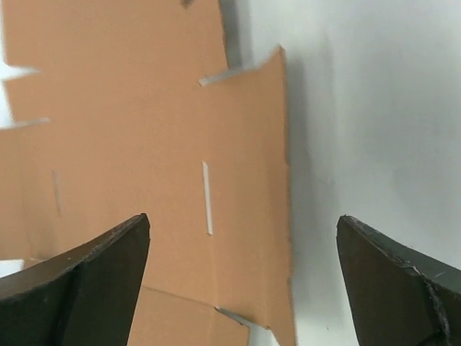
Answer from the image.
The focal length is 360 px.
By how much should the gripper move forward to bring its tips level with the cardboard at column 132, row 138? Looks like 0.177 m.
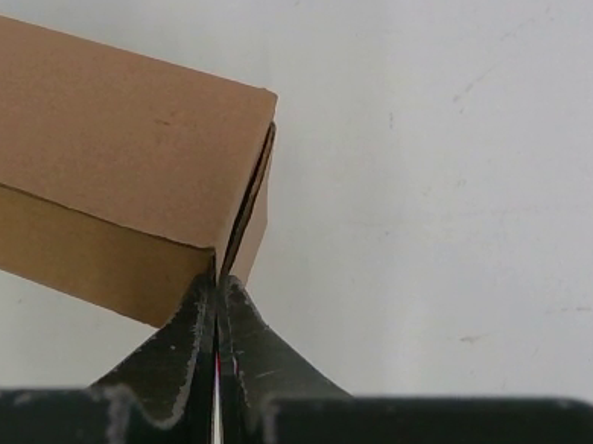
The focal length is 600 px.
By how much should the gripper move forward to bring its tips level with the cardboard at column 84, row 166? Looks like 0.024 m.
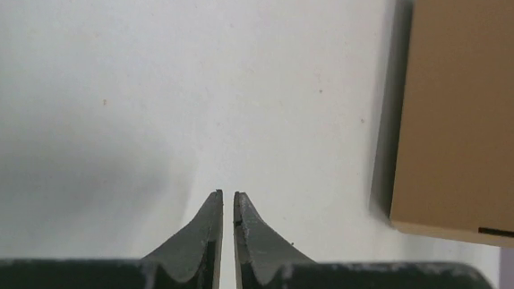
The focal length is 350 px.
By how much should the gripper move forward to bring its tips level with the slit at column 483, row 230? Looks like 0.040 m.
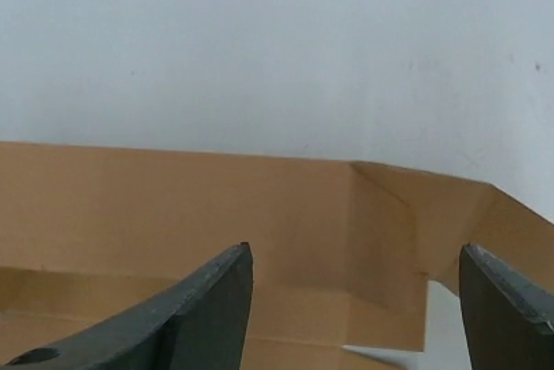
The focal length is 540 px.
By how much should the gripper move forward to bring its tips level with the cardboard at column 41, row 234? Looks like 0.058 m.
